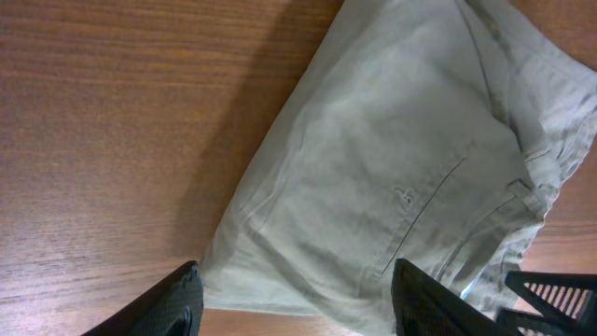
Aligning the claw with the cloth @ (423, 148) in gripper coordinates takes 10.8 centimeters right and 2.8 centimeters down.
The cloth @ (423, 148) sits 26.4 centimeters from the camera.
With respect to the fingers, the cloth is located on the right.
